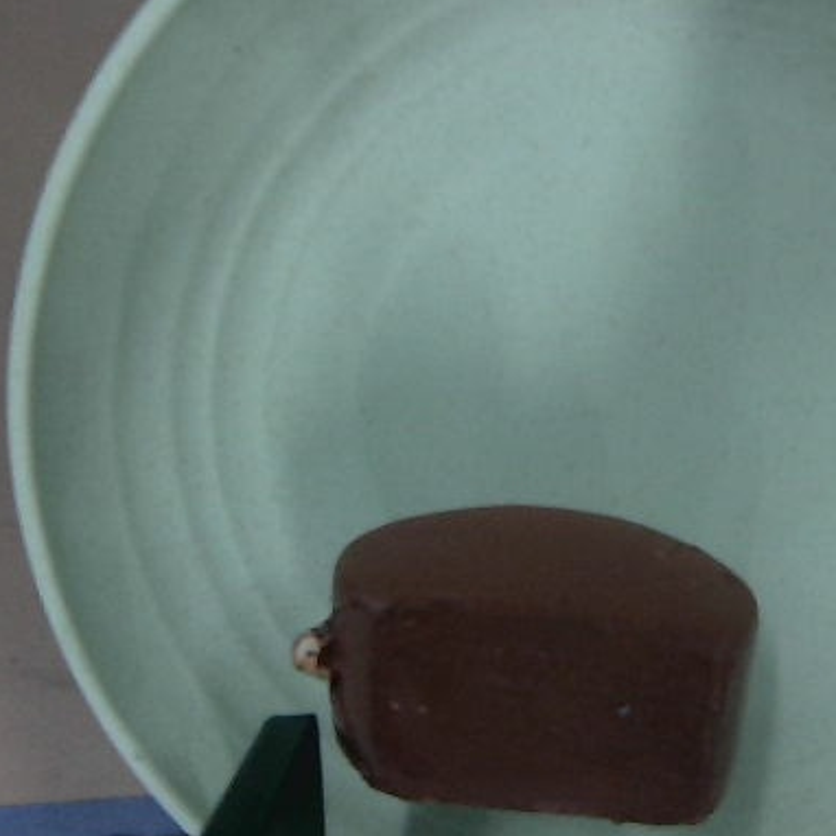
**Question:** to reach the plate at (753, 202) the gripper should move how much each direction in its frame
Reply in plain English.
**Answer:** To touch the plate, the robot must shift its gripper 2.1 cm right, 8.4 cm up and 1.1 cm forward.

